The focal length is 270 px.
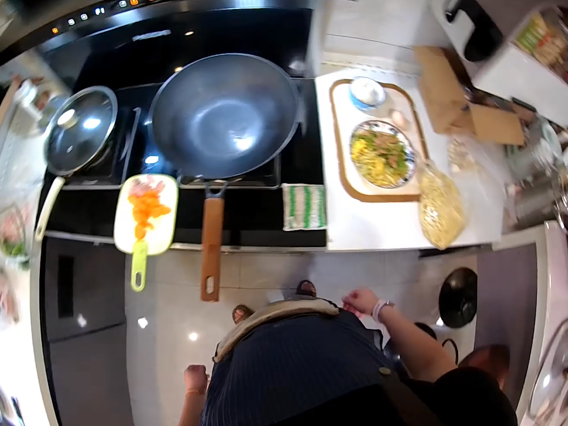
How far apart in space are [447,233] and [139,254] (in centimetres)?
78.0

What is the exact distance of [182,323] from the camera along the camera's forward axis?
132.5 centimetres

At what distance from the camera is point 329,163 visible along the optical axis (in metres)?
0.67

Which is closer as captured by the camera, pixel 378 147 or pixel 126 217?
pixel 126 217

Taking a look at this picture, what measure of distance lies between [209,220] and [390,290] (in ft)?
4.08

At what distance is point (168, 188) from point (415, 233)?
637 mm

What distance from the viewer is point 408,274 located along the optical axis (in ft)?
4.44

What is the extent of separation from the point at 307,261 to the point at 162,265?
0.79 m

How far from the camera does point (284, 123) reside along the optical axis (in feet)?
1.89

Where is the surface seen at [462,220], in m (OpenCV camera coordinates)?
(0.497, 0.025, 0.616)

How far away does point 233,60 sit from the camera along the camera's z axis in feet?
1.70

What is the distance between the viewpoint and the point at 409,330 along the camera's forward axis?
0.46 metres

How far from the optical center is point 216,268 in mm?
423

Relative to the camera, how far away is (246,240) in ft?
2.46

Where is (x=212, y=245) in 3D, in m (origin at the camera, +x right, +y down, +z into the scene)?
(-0.119, 0.055, 0.433)

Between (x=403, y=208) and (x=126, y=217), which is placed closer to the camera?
(x=126, y=217)

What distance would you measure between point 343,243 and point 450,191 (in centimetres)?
34.1

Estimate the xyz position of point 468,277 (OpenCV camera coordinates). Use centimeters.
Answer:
(115.8, 40.8, 132.1)

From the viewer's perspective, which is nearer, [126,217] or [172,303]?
[126,217]

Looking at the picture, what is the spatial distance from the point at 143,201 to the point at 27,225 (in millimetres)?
486

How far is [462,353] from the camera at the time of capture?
963mm
